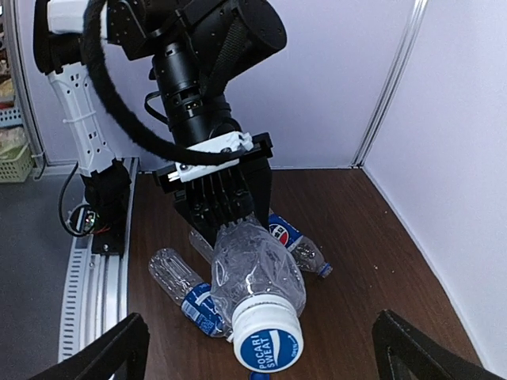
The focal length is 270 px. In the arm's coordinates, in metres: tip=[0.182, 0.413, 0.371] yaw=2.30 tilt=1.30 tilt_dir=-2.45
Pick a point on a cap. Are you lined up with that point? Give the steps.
Cap: at (266, 328)
Where the gripper would land if lowered straight down: (259, 337)
Offset right in the picture ≈ 0.003 m
Offset up in the picture ≈ 0.003 m
Picture right, in the arm's axes = (cos(yaw), sin(yaw)) = (cos(2.30), sin(2.30)) = (-0.666, 0.746)
Picture up, in the arm's axes = (-sin(yaw), cos(yaw)) = (-0.746, -0.666)
Move = offset right · picture right + offset up · picture up = 0.003 · (-0.666, 0.746) + 0.003 · (-0.746, -0.666) = (-0.004, 0.000) m
Goal = tip + move = (0.182, 0.413) + (-0.004, 0.000) = (0.178, 0.413) m
Length of the move = √((-0.004)² + 0.000²) = 0.004 m
Lined up (within 0.02 m)? 0.004 < 0.02, so yes
